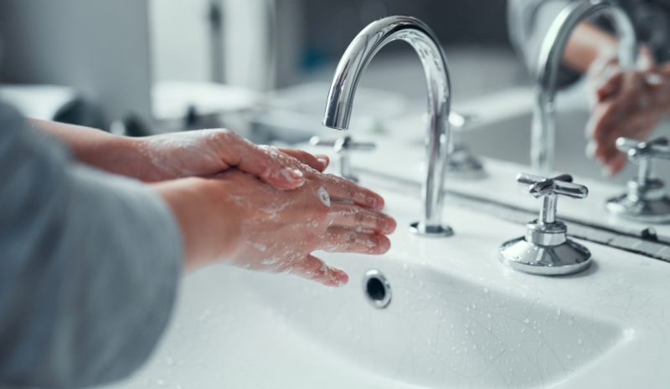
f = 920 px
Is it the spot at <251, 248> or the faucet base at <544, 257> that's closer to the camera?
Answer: the spot at <251, 248>
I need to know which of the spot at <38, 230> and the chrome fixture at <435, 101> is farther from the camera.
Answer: the chrome fixture at <435, 101>
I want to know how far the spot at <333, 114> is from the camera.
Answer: 58.3 centimeters
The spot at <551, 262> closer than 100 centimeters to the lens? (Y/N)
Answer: Y
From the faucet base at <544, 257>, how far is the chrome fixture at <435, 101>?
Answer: 14.1 centimeters
